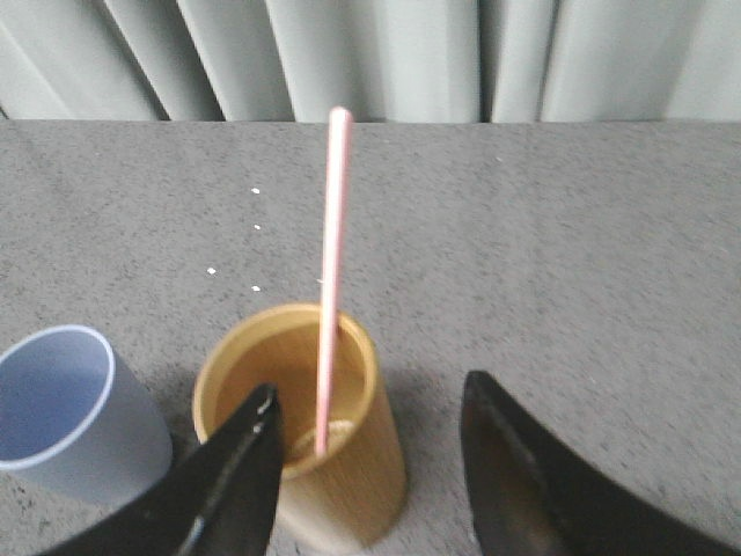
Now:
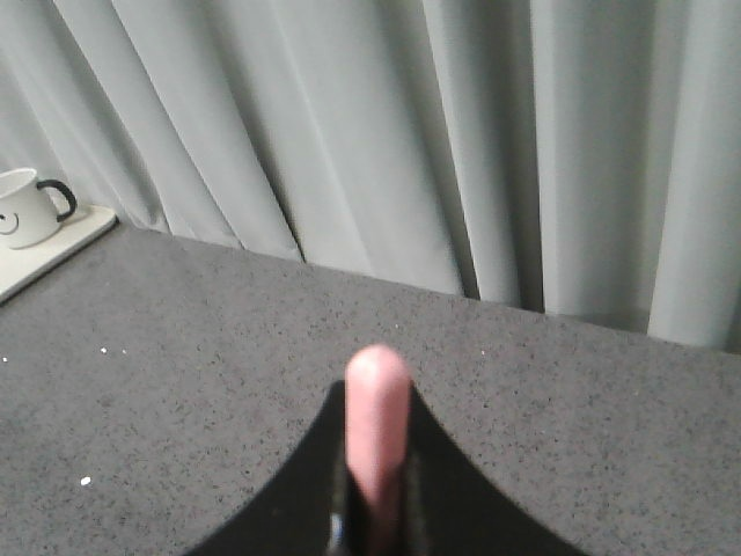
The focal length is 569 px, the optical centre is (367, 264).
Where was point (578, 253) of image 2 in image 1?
[227, 61]
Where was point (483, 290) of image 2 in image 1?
[170, 111]
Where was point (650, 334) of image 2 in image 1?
[296, 121]
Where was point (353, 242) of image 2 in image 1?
[44, 87]
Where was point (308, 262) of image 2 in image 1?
[11, 117]
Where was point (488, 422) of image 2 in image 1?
[170, 205]
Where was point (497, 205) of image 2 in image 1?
[151, 26]
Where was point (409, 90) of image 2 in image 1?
out of view
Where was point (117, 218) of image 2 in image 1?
out of view
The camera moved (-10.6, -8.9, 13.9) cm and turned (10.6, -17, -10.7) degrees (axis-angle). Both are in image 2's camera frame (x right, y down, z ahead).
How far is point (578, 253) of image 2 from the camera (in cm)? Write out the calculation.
In image 1: (227, 61)
Lens distortion: small
With the camera's turn undone = (227, 61) rotated by (-10.6, 17, 10.7) degrees = (428, 171)
Shift in x = 428 - 578 = -150 px
Pixels from centre = 428 - 367 = 61 px
Depth = (focal length * move right - pixels from centre * move ahead) / shift = (569 * (-10.6) - 61 * 13.9) / (-150) = (-6031.4 - 847.9) / (-150) = -6879.3 / (-150) = 45.9 cm
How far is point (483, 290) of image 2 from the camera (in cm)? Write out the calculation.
In image 1: (170, 111)
Lens distortion: small
With the camera's turn undone = (170, 111) rotated by (-10.6, 17, 10.7) degrees = (369, 209)
Shift in x = 369 - 483 = -114 px
Pixels from centre = 369 - 367 = 2 px
Depth = (focal length * move right - pixels from centre * move ahead) / shift = (569 * (-10.6) - 2 * 13.9) / (-114) = (-6031.4 - 27.8) / (-114) = -6059.2 / (-114) = 53.2 cm
